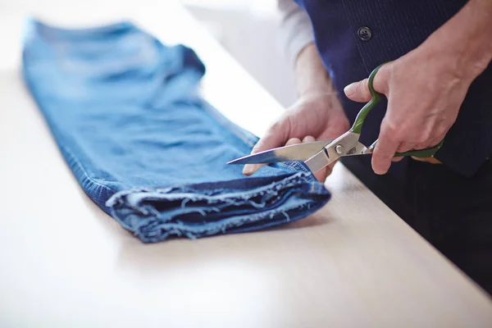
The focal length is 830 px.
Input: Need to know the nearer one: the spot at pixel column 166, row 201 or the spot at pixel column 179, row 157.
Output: The spot at pixel column 166, row 201
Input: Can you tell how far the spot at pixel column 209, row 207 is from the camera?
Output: Around 0.745 metres
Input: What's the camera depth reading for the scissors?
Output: Around 0.793 metres
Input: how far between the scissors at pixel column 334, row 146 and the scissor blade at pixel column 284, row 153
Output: Around 0.048 metres
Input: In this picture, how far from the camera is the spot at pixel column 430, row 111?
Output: Around 0.738 metres
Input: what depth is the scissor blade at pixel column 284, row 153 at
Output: Around 0.795 metres
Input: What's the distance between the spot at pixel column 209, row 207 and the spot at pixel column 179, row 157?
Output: Around 0.127 metres
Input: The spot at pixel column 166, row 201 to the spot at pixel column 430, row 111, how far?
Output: Around 0.249 metres
